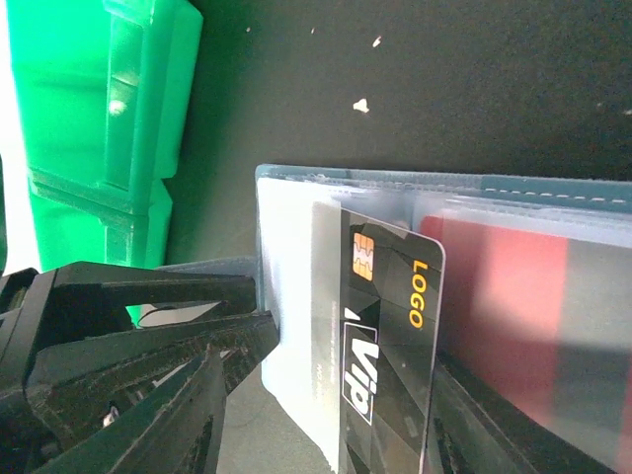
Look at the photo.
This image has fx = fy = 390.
Tell me the distance between the camera and the point at (67,165). (Unit: cm)
22.3
Quick one: depth of the point at (174,272), in cm?
16.6
depth check: the point at (60,327) vs the point at (251,119), which is farther
point at (251,119)
